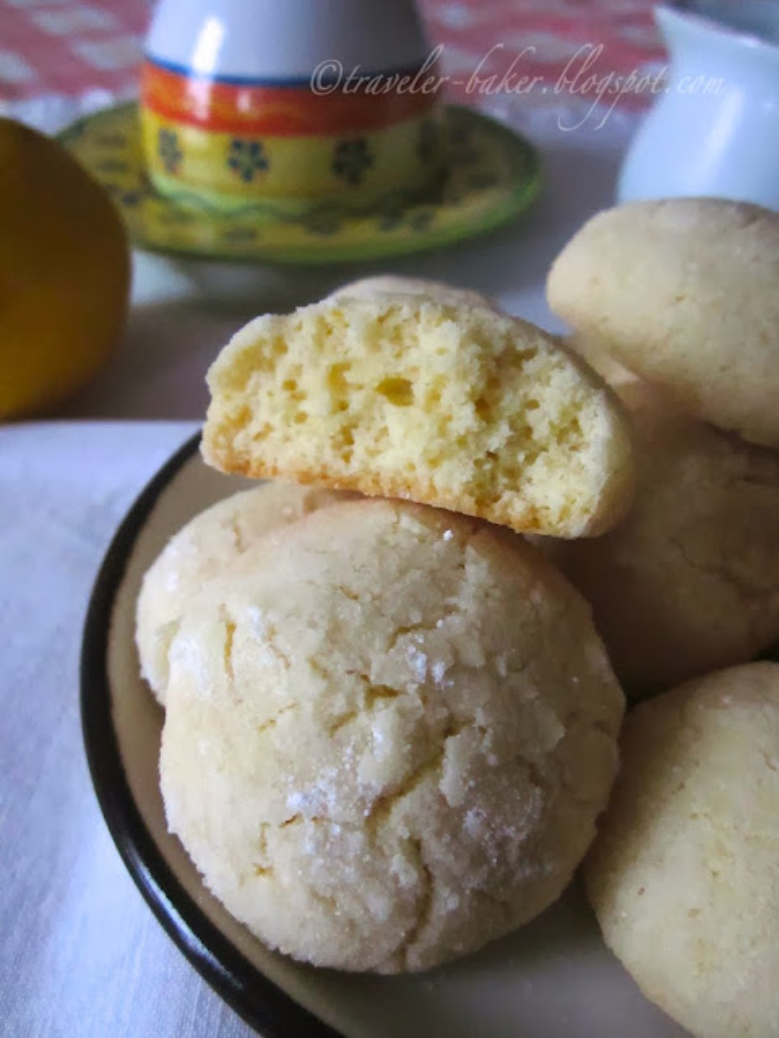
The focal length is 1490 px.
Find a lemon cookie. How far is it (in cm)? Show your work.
Position in the image: (388, 735)
Opposite edges: (294, 956), (479, 524)
Size in pixels = sqrt((479 - 294)^2 + (956 - 524)^2) = 470 px
Real size ≈ 5.2 cm
Distance = focal length * real size / size in pixels = 1490 * 5.2 / 470 = 16.5 cm
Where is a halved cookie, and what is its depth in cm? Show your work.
Position in the image: (424, 412)
Opposite edges: (210, 373), (628, 451)
Size in pixels = sqrt((628 - 210)^2 + (451 - 373)^2) = 425 px
Real size ≈ 5.0 cm
Distance = focal length * real size / size in pixels = 1490 * 5.0 / 425 = 17.5 cm
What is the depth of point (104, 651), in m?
0.187
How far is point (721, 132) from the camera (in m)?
0.259
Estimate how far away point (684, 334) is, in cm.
18.5
